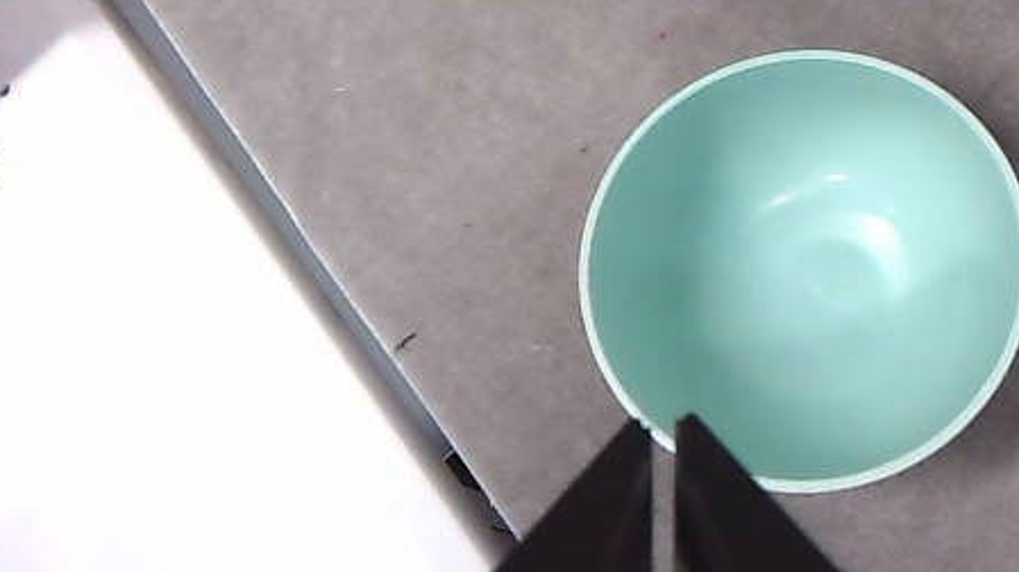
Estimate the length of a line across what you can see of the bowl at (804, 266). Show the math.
Actual size: about 12.4 cm
Opposite edges: (602, 182), (1015, 353)
Size in the image = sqrt((1015 - 602)^2 + (353 - 182)^2) = 447 px
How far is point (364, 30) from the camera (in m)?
0.41
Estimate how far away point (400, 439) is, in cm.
34.6
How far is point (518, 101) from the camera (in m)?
0.38
